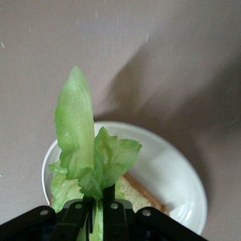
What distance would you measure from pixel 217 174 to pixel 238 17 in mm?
152

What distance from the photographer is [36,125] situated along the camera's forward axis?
0.846 ft

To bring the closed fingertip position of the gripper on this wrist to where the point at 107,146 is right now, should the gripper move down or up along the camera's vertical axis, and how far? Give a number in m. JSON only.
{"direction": "up", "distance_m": 0.041}

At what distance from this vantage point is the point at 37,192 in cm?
30.3

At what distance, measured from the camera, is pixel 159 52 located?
187 mm

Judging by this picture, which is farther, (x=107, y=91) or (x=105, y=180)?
(x=107, y=91)

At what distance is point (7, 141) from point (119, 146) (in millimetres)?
215

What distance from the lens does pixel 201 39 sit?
173mm

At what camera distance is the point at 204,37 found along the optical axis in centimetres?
17.2

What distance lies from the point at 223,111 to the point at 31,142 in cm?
24.3

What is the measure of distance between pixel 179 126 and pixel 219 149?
4.6 cm

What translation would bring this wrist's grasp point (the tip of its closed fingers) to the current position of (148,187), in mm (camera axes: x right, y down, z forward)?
(49, 20, 69)

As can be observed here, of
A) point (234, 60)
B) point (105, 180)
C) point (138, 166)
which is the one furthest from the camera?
point (138, 166)

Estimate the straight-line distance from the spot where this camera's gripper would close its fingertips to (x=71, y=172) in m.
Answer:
0.038

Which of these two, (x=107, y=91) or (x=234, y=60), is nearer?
(x=234, y=60)

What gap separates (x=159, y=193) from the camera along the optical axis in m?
0.232

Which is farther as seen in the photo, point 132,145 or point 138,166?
point 138,166

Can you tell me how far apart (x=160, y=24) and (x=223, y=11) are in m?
0.051

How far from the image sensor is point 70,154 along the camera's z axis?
0.471 ft

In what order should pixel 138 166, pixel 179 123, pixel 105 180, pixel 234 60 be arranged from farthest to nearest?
pixel 138 166 > pixel 179 123 > pixel 234 60 > pixel 105 180

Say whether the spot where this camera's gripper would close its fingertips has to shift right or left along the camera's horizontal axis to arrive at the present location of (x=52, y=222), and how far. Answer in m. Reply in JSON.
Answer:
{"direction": "left", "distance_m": 0.023}

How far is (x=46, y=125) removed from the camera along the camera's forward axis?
0.831 ft

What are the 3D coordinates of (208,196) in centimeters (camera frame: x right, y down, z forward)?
(10.0, 8.7, 22.2)

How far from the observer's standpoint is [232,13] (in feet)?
0.526

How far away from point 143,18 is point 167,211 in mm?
212

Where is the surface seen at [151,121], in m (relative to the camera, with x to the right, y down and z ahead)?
(0.034, 0.001, 0.211)

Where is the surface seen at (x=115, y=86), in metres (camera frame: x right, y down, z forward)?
(-0.005, -0.037, 0.209)
